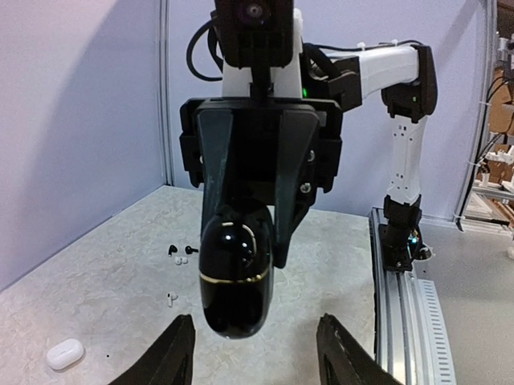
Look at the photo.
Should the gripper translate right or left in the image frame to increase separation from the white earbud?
right

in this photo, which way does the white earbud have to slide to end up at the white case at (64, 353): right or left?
left

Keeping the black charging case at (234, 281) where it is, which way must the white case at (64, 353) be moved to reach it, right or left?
right

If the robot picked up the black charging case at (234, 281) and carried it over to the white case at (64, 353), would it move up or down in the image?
down

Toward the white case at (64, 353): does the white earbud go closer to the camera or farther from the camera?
closer

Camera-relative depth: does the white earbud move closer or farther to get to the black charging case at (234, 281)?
closer

